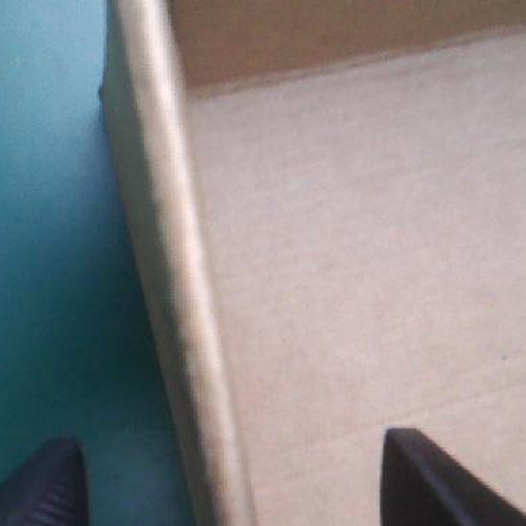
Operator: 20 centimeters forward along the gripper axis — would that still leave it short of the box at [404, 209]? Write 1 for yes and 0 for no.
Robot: 0
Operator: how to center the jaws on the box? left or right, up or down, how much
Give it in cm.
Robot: right by 4.9; up by 2.8
